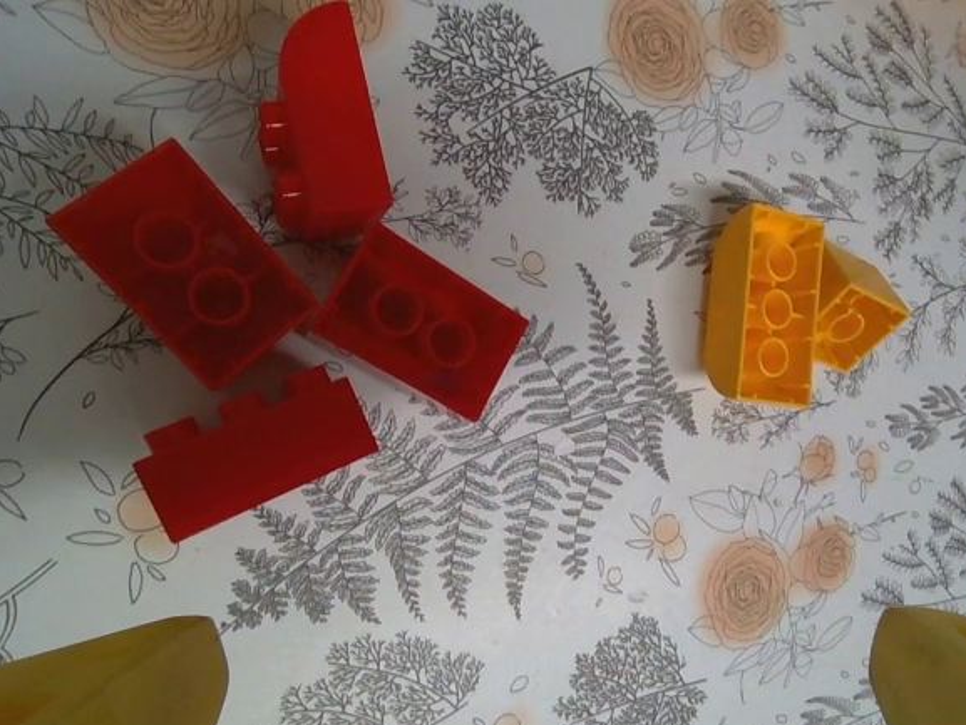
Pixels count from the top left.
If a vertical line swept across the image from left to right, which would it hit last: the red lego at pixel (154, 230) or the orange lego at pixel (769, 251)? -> the orange lego
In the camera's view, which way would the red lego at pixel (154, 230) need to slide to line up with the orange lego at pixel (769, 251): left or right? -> right
